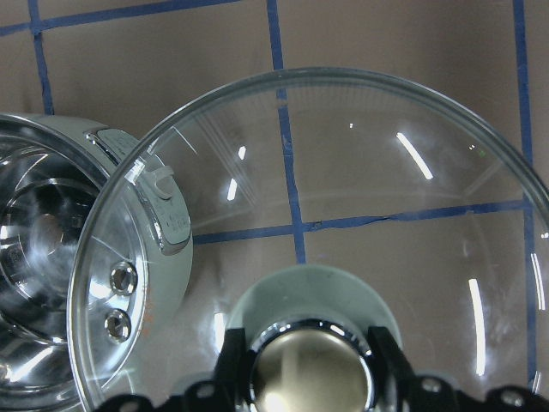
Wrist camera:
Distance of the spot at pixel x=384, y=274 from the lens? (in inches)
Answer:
16.5
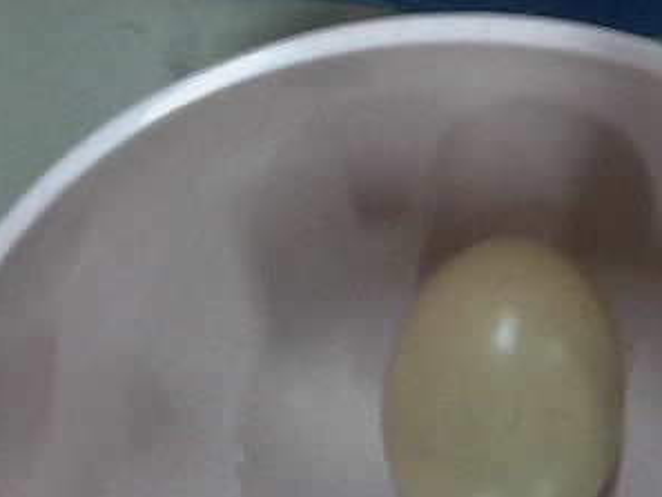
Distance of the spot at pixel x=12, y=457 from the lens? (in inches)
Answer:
6.7
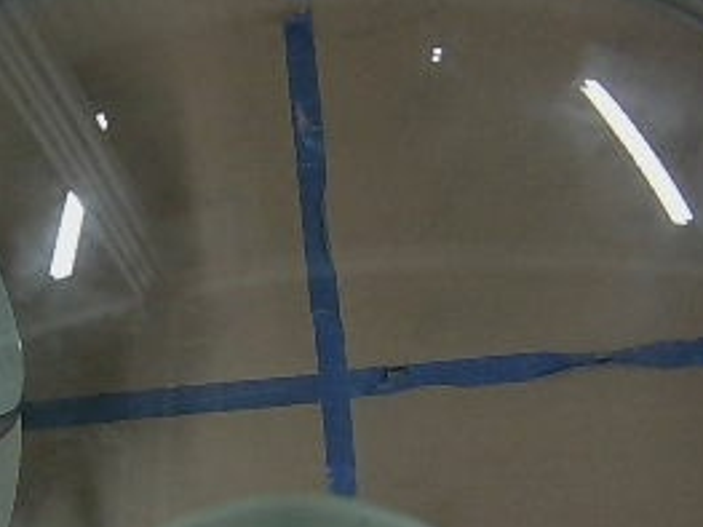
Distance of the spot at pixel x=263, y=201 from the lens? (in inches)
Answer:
16.7
